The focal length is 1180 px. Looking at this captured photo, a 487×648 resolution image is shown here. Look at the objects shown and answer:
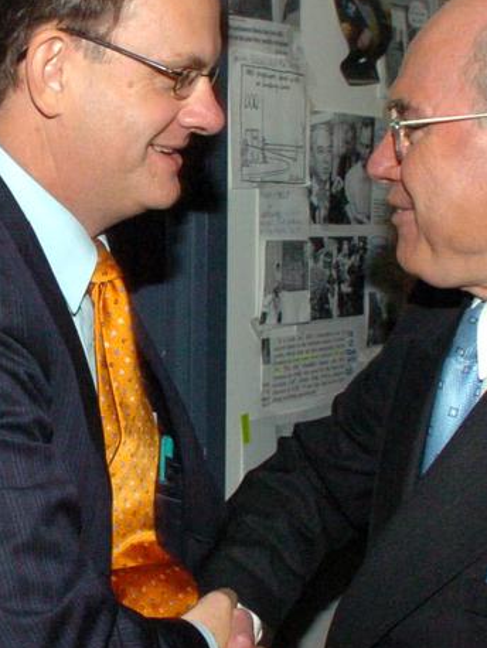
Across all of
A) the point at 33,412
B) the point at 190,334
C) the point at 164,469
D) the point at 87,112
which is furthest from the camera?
the point at 190,334

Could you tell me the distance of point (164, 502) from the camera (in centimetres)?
183

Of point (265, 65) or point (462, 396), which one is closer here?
point (462, 396)

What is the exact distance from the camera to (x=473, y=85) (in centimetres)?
151

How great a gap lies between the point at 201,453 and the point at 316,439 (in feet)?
0.71

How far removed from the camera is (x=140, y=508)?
168 cm

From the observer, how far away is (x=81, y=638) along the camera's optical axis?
1259 mm

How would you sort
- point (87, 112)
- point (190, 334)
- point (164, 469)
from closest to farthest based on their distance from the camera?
point (87, 112), point (164, 469), point (190, 334)

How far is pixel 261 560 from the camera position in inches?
71.7

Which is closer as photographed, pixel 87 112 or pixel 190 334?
pixel 87 112

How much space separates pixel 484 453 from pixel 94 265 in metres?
0.58

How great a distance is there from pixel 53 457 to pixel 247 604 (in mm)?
596

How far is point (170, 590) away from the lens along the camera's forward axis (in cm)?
169

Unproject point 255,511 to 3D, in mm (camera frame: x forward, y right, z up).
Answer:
(1882, 19, -301)

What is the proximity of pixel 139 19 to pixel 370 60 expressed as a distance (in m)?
1.21

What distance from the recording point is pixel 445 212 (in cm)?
154

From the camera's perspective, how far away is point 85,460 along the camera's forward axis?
55.3 inches

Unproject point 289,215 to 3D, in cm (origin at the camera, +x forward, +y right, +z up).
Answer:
(248, 10, 23)

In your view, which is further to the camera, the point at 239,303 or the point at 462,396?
the point at 239,303

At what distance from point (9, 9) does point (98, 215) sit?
0.94 ft

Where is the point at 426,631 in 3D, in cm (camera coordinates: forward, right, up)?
(139, 22, -37)

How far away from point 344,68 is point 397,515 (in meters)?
1.40

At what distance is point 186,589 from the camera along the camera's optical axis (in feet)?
5.64
